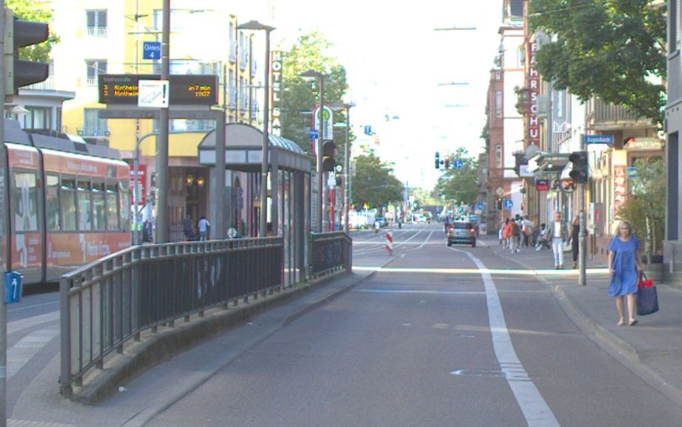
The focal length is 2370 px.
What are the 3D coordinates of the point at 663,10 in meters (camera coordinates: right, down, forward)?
(8.46, -5.29, 61.91)

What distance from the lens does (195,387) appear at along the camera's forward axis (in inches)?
882

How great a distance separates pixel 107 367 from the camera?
20503mm

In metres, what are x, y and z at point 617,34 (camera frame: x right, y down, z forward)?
(7.22, -4.65, 61.77)

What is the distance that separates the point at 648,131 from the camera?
222ft

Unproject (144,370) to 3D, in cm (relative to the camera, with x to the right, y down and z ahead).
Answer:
(-181, 144, 2197)

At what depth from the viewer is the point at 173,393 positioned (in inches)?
848

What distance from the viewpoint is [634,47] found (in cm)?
6160

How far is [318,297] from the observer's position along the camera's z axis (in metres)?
45.5

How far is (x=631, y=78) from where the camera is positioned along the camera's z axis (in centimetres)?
6111

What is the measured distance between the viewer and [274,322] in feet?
115

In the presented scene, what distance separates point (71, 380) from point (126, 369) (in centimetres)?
154

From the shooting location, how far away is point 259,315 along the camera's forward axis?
35.5 metres
